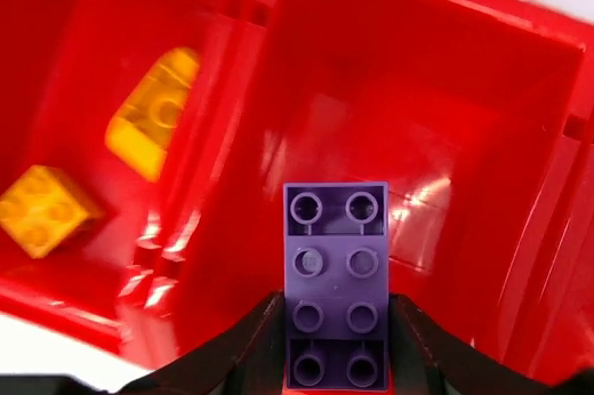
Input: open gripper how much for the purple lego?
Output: Just about 3.1 cm.
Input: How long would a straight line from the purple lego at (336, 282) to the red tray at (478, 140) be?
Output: Just about 12.6 cm.
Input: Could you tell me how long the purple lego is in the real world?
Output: Estimated 6.2 cm.
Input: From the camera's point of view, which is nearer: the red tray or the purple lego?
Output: The purple lego is closer.
